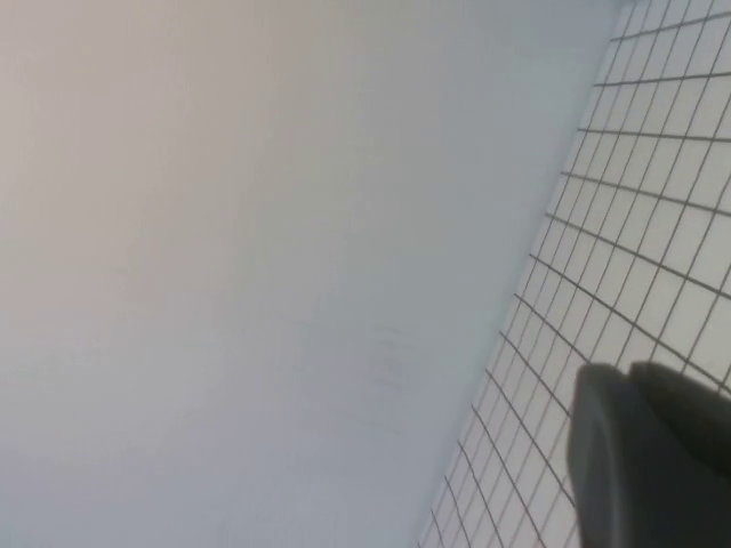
1. Guess how far the spot at pixel x=505, y=437 is from the lens. Measure in centimeters.
approx. 77.3 centimetres
2. Say the depth of the spot at pixel x=399, y=153. Measure in centimeters.
approx. 75.5 centimetres
3. whats closer to the camera the spot at pixel x=117, y=521 or the spot at pixel x=153, y=183
the spot at pixel x=153, y=183
4. Can you measure the spot at pixel x=223, y=290 to the spot at pixel x=294, y=161 (centimeters)?
approx. 16.6 centimetres
5. Where along the depth axis is the spot at pixel x=282, y=482, counting from the camera (centimeters)?
approx. 85.9 centimetres
